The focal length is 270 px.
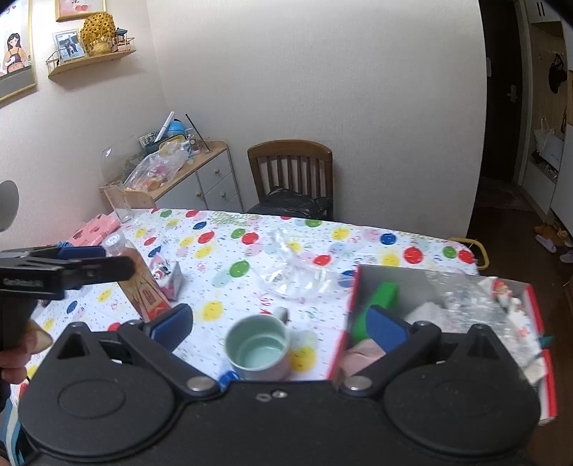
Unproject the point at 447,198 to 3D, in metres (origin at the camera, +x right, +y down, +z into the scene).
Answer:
(0.811, -0.228, 1.107)

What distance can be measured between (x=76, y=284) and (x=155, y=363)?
0.135 m

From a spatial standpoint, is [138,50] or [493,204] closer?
[138,50]

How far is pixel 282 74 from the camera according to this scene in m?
1.023

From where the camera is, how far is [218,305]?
48.0 centimetres

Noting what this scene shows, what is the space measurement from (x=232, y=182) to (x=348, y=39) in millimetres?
946

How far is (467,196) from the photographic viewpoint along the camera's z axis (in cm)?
105.9

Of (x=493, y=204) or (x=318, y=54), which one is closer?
(x=318, y=54)

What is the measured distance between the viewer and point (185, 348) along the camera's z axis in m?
0.407

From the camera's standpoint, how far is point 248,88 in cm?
111.0

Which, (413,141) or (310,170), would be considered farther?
(310,170)

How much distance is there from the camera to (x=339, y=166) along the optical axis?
121.9 cm

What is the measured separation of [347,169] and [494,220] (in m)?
1.528

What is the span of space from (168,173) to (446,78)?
124.2 centimetres

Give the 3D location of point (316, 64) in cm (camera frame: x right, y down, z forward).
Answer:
(14.9, -77.6, 95.3)

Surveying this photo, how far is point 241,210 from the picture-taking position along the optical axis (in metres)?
1.540

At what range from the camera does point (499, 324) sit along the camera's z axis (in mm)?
236

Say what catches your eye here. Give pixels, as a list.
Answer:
- carton (144, 286)
